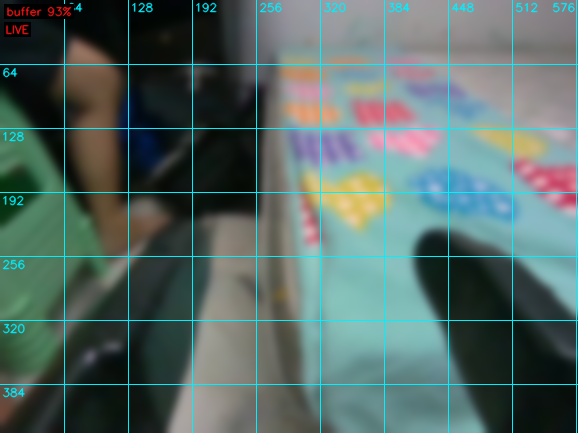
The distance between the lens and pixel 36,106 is 30.5 in.
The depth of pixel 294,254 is 14.9 in.
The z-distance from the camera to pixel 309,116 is 29.0 in.
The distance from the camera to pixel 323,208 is 16.9 in.
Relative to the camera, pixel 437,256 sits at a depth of 3.7 in.
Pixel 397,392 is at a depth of 10.6 in.
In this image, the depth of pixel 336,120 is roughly 28.2 in.
